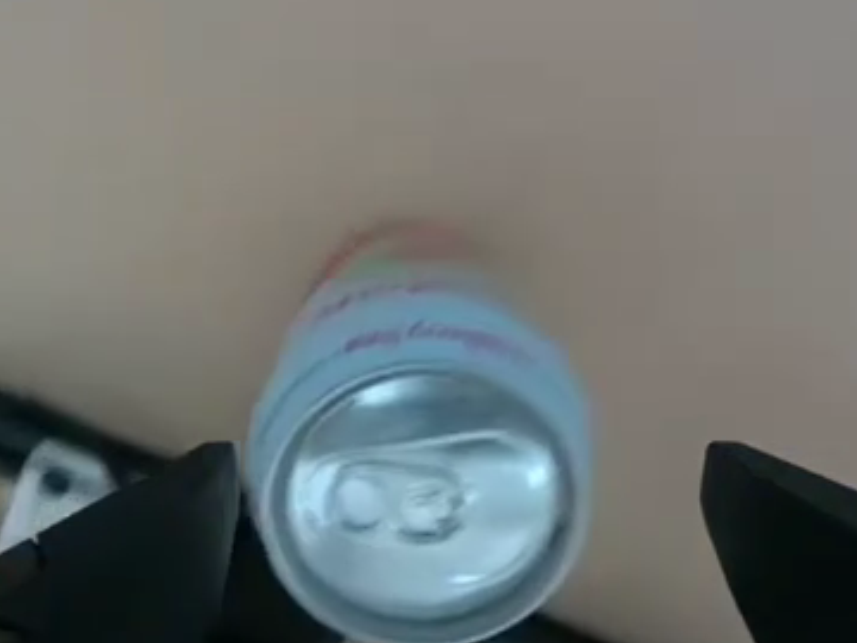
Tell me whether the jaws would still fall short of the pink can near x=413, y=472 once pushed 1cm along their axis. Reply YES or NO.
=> YES
